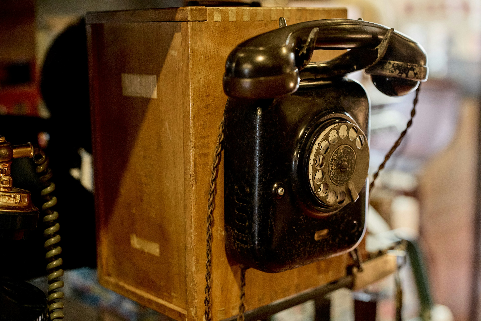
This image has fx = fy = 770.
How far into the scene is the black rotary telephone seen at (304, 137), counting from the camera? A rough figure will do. About 719 mm.
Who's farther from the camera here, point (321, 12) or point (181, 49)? Point (321, 12).
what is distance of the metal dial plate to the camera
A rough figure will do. About 745 mm.
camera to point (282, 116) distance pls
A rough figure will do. About 710 mm.
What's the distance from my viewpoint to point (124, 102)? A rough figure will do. About 813 mm.
